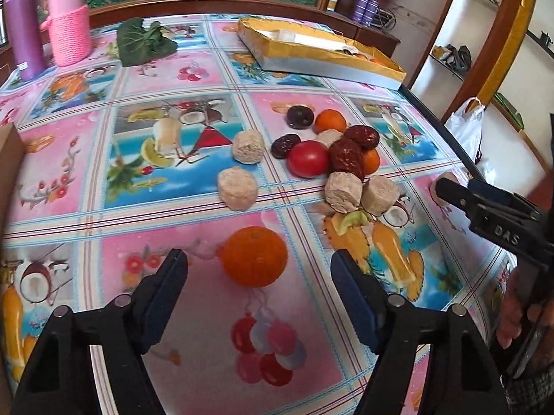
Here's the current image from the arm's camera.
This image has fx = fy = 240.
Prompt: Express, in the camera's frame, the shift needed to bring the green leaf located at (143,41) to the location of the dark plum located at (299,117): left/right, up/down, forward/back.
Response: 21.1 centimeters to the right, 15.0 centimeters down, 5.1 centimeters back.

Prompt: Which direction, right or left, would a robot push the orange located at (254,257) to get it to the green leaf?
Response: Left.

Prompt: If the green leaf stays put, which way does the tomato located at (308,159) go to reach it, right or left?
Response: Left.

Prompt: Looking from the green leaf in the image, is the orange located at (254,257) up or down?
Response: Down.

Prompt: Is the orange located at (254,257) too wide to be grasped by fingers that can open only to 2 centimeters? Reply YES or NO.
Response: YES.

